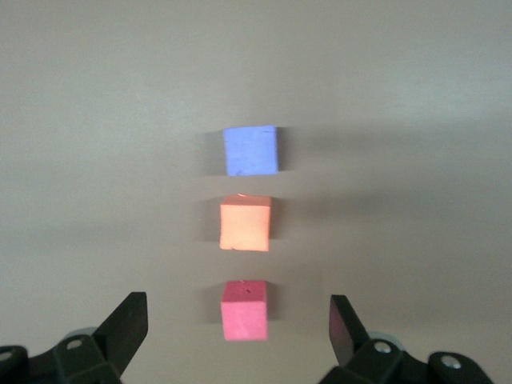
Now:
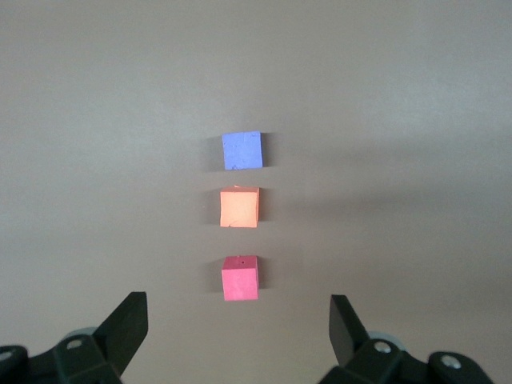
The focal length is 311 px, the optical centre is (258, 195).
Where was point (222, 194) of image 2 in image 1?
[224, 207]
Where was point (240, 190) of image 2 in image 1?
[246, 202]
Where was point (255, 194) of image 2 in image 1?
[266, 207]
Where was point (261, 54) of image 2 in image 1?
[276, 23]
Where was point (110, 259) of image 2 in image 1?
[83, 282]
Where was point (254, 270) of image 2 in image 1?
[263, 303]
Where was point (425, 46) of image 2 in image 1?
[496, 13]
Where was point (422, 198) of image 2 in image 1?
[475, 214]
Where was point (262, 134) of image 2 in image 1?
[278, 129]
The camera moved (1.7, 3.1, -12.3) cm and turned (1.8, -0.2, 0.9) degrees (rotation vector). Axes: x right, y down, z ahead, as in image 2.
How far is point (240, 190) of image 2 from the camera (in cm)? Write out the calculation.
In image 1: (246, 202)
Lens distortion: small
With the camera's turn undone = (246, 202) rotated by (-1.8, 0.2, -0.9) degrees = (247, 212)
Shift in y = 212 - 190 = 22 px
Pixels from centre = 212 - 195 = 17 px
Depth = (focal length * move down - pixels from centre * move ahead) / shift = (311 * 3.1 - 17 * (-12.3)) / 22 = (964.1 - (-209.1)) / 22 = 1173.2 / 22 = 53.3 cm
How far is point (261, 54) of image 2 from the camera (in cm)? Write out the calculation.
In image 1: (276, 23)
Lens distortion: small
With the camera's turn undone = (276, 23) rotated by (-1.8, 0.2, -0.9) degrees = (274, 35)
Shift in y = 35 - 54 = -19 px
Pixels from centre = 35 - 195 = -160 px
Depth = (focal length * move down - pixels from centre * move ahead) / shift = (311 * 3.1 - (-160) * (-12.3)) / (-19) = (964.1 - 1968) / (-19) = -1003.9 / (-19) = 52.8 cm
